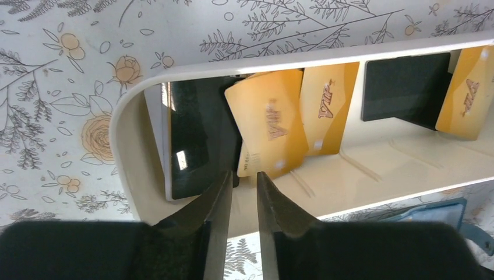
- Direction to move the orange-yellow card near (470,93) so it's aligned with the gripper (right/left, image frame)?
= left
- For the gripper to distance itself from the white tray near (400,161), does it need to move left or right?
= left
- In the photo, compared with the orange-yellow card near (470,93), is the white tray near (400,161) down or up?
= down
